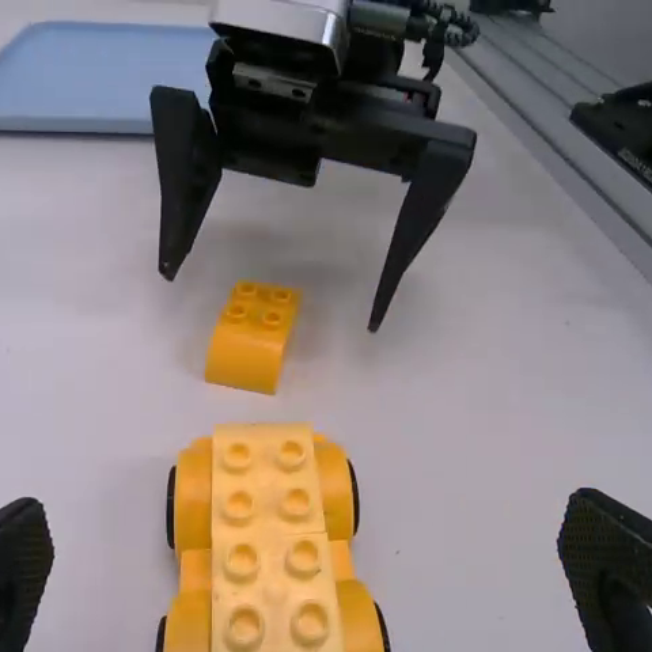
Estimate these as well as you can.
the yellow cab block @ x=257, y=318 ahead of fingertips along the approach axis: 14.4 cm
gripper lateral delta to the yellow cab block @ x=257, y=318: Left: 2.1 cm
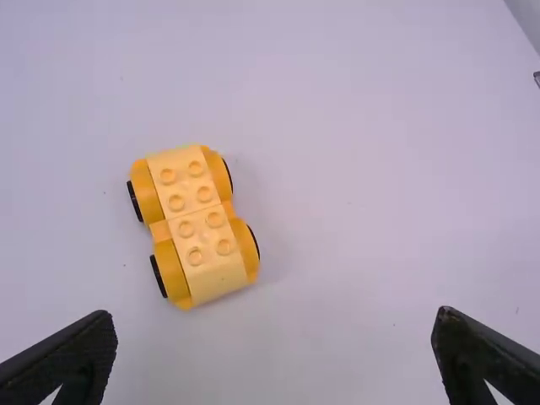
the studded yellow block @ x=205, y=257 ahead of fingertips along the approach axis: 7.6 cm
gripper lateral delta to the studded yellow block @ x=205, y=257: Left: 3.6 cm
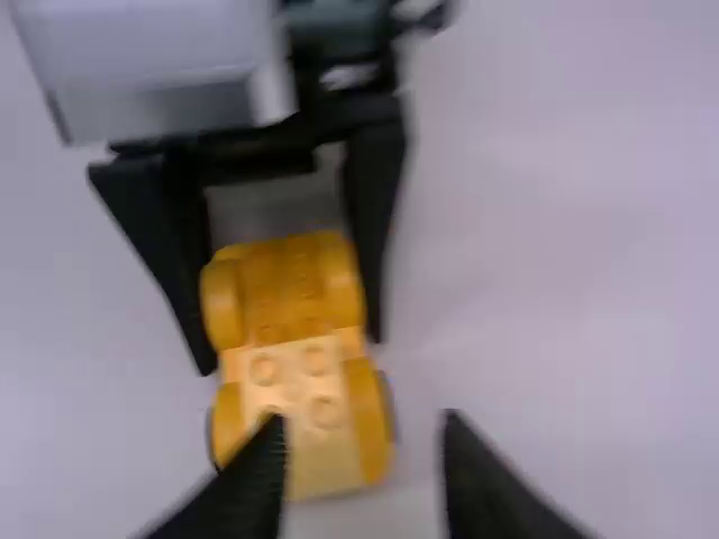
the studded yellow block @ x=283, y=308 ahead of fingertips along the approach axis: 5.8 cm
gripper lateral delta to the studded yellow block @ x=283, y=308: Left: 2.7 cm
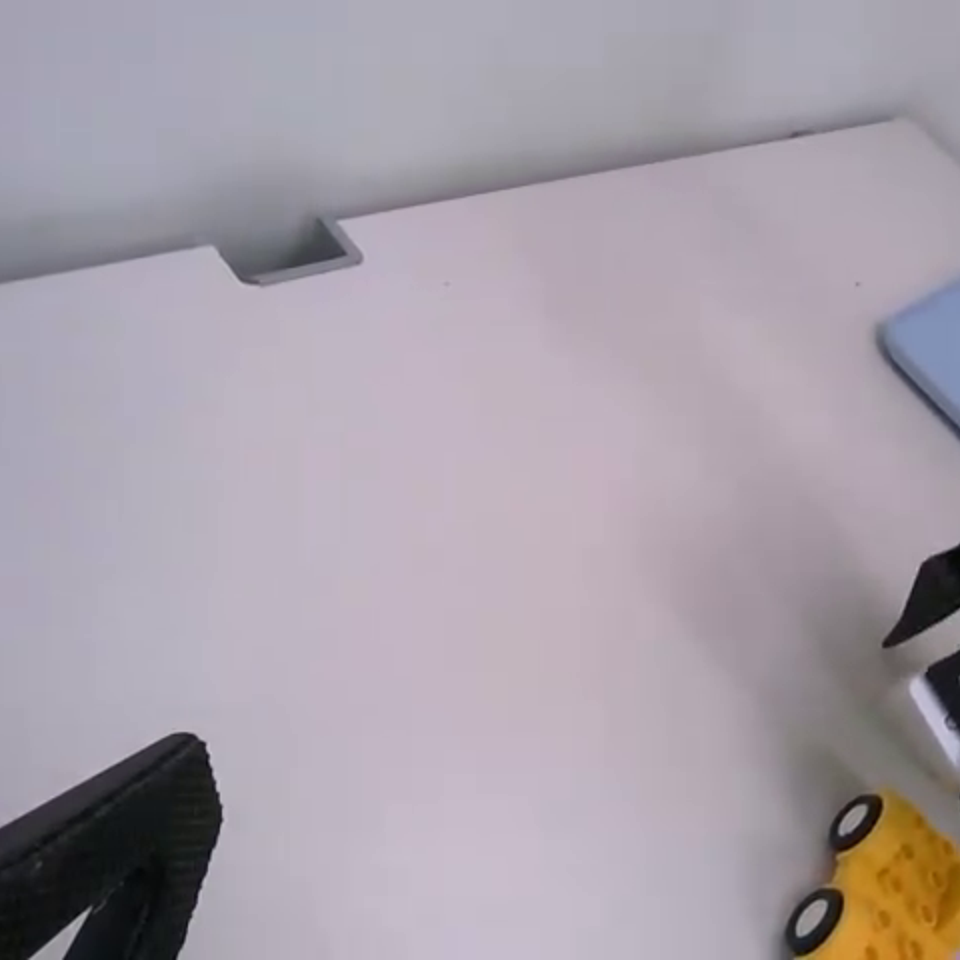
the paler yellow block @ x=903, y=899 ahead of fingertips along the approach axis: 13.0 cm
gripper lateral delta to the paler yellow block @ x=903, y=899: Right: 12.1 cm
